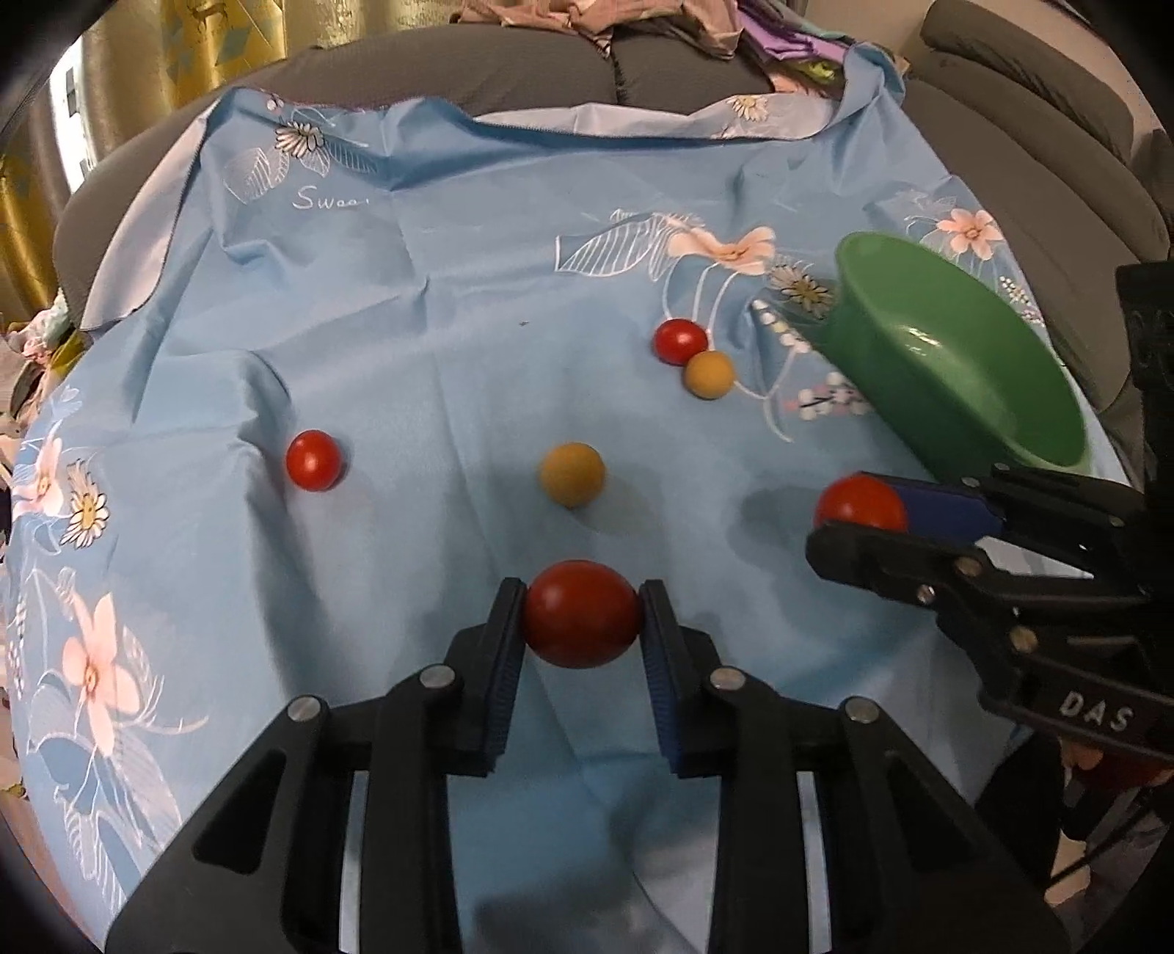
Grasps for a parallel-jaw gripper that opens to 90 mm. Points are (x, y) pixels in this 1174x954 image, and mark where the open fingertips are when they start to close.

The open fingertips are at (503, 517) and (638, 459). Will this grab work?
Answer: Yes

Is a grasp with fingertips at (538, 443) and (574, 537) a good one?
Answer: Yes

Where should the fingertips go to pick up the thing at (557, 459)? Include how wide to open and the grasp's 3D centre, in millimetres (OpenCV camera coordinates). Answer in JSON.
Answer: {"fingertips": [[514, 479], [629, 487]], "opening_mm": 49, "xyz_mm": [-7, 1, 189]}

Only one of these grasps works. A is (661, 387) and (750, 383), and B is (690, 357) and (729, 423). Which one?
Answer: A

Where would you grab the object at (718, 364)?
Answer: [[661, 371], [751, 396]]

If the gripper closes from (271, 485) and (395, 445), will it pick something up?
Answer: No

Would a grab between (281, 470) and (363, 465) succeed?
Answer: No

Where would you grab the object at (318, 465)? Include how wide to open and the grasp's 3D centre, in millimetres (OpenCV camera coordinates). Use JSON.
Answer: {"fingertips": [[318, 418], [346, 522]], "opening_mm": 68, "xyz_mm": [-120, -7, 185]}

